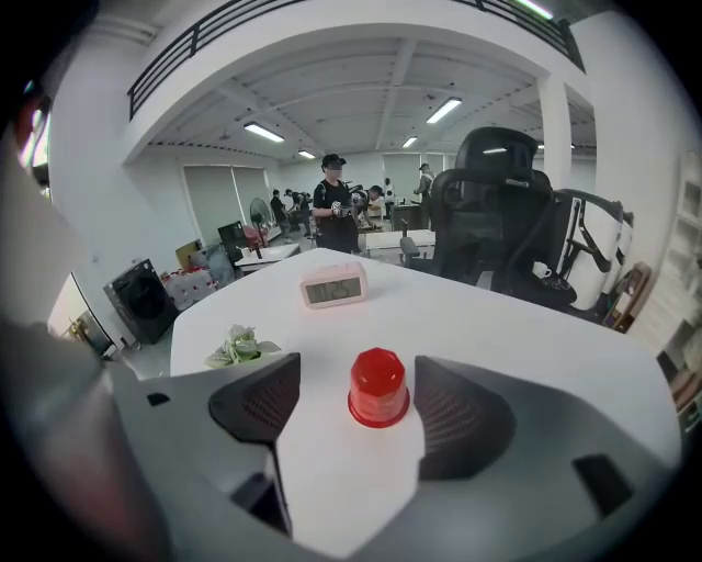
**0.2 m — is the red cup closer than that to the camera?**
Yes

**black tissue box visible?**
No

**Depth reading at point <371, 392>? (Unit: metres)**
About 0.123 m

